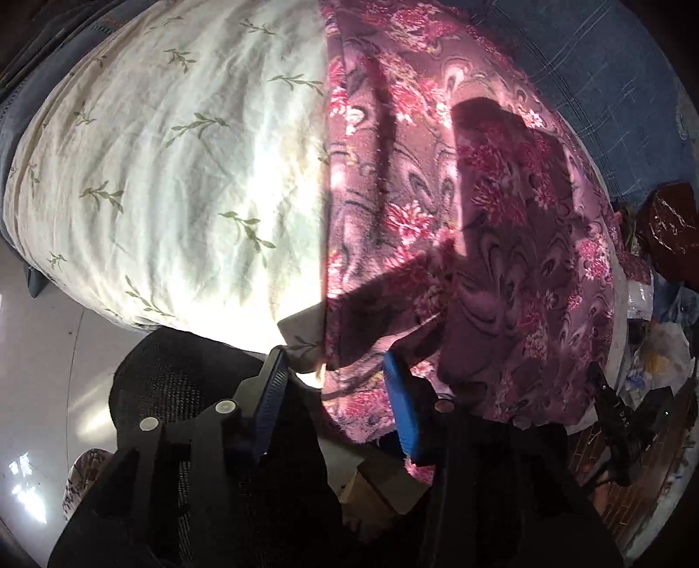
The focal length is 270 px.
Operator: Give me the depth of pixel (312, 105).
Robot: I'd say 9.9 cm.
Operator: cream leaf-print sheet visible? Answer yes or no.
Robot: yes
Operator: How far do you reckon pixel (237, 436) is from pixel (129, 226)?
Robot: ~9.0 cm
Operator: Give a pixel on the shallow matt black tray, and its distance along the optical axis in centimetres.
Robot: I can't spot any shallow matt black tray.
